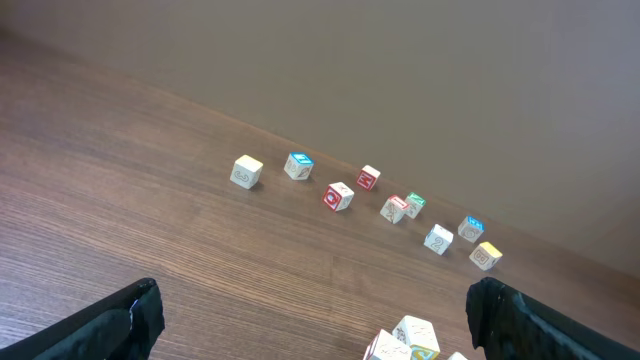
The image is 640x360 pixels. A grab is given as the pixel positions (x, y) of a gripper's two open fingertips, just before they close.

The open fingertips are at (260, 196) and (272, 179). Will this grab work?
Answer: No

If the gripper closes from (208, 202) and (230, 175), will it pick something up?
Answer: No

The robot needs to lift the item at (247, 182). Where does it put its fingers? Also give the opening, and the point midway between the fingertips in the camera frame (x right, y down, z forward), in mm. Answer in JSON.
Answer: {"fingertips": [[219, 172], [268, 185]], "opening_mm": 66, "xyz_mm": [-103, -2, 433]}

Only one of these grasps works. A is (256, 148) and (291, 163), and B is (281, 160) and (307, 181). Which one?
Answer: B

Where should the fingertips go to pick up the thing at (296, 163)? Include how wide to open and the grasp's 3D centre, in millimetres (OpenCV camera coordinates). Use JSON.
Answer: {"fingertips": [[279, 163], [314, 178]], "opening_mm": 60, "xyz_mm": [-39, -16, 510]}

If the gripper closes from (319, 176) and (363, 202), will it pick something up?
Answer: No

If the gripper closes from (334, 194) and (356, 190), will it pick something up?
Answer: No

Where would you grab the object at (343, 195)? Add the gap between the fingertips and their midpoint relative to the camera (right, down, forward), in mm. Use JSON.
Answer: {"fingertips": [[318, 193], [352, 208]], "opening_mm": 55, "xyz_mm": [20, 30, 480]}

